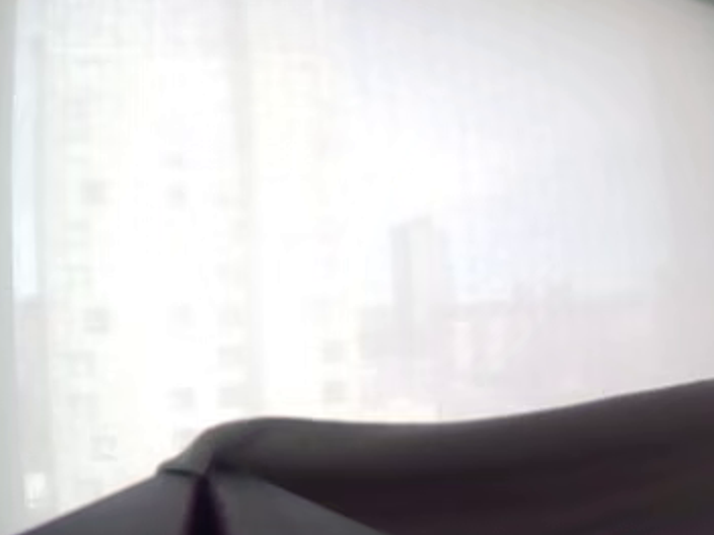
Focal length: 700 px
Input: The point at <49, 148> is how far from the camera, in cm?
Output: Approximately 74.3 centimetres.
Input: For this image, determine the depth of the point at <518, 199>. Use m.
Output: Approximately 0.963 metres.
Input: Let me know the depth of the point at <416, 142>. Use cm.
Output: Approximately 90.9 centimetres.
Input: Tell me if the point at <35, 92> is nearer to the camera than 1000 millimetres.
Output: Yes.
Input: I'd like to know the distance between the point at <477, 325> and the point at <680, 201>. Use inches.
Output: Approximately 18.0 inches.
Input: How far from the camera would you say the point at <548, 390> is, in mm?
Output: Approximately 970 millimetres.
